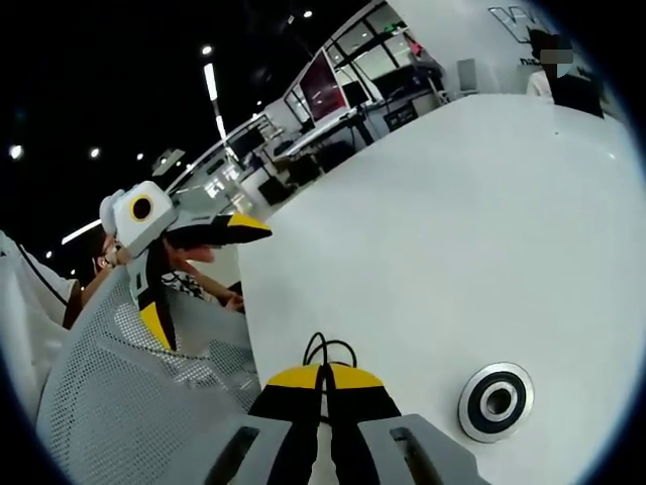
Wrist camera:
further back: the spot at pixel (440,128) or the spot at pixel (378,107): The spot at pixel (378,107)
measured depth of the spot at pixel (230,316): 0.263 meters
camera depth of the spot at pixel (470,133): 0.297 meters
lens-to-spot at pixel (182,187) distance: 4.231 meters
